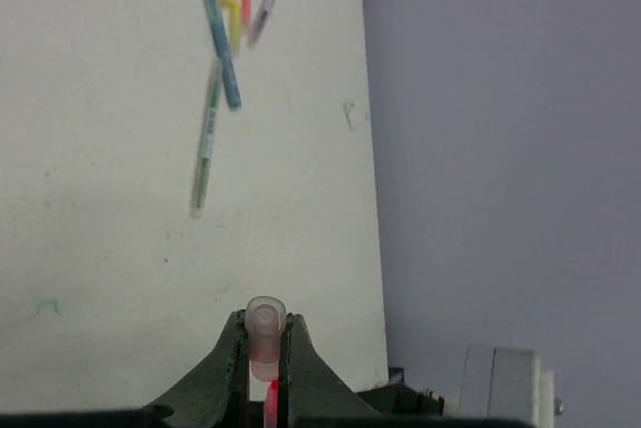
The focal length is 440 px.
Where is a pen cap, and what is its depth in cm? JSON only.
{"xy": [265, 315], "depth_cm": 12.6}
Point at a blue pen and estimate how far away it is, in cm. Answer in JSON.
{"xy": [212, 6], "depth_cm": 39.9}
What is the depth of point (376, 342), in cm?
71.0
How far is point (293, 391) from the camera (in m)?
0.085
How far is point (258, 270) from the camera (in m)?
0.447
